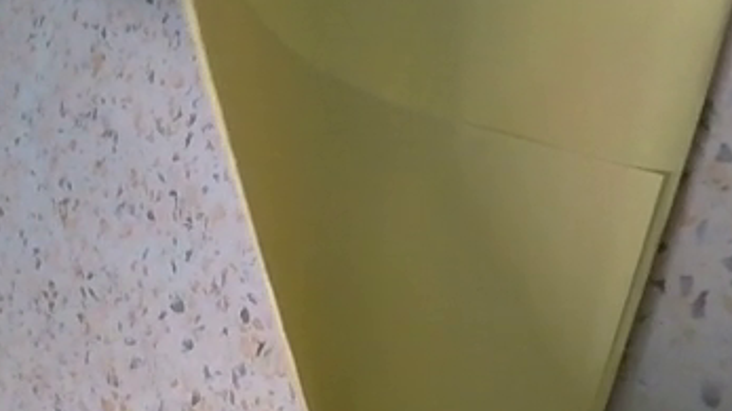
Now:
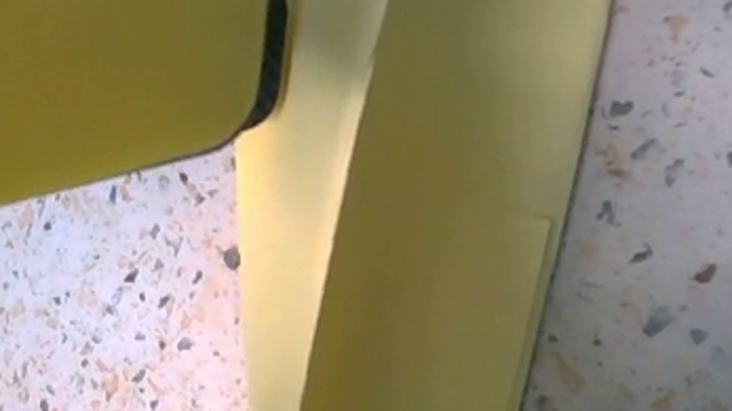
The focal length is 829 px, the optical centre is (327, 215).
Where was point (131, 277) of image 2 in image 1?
hidden
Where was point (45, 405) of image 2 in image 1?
[246, 314]
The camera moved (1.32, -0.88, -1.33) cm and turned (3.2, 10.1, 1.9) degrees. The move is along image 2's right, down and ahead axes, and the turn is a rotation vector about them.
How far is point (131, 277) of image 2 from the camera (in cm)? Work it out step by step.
Same point in image 1: hidden, so can't triangulate
Estimated depth: about 13.8 cm
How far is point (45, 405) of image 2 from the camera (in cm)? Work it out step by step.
Same point in image 1: (246, 314)
Lens distortion: small
Without the rotation = (246, 314) rotated by (-3.2, -10.1, -1.9) degrees = (97, 371)
Parallax in x = 97 - 45 = 52 px
Pixels from centre = 97 - 327 = -230 px
Depth = (focal length * move right - pixels from centre * move ahead) / parallax = (829 * 1.32 - (-230) * (-1.33)) / 52 = (1094.28 - 305.9) / 52 = 788.38 / 52 = 15.2 cm
